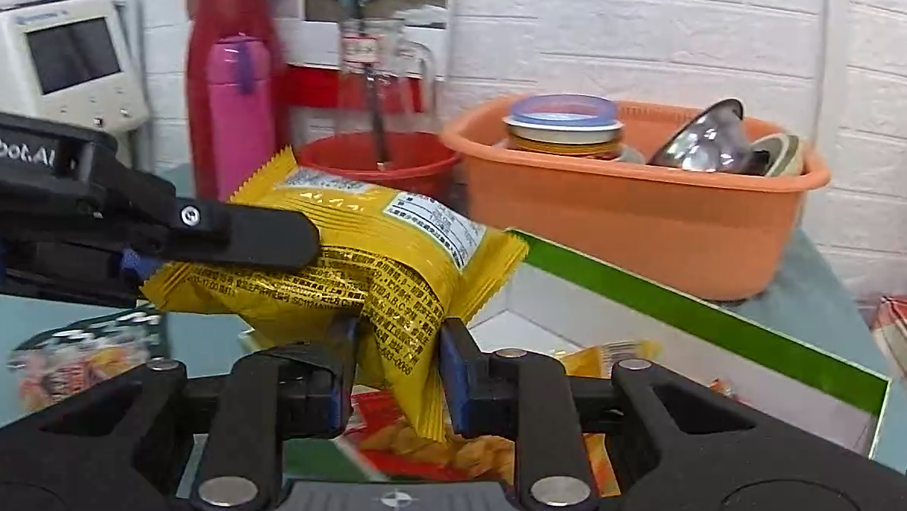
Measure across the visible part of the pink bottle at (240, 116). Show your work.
Physical size ~ 6.4 cm
Opposite edges: (211, 119), (273, 114)
Size in pixels = sqrt((273 - 211)**2 + (119 - 114)**2) = 62 px
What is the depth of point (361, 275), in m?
0.15
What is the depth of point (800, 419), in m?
0.23
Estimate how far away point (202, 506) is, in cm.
5.3
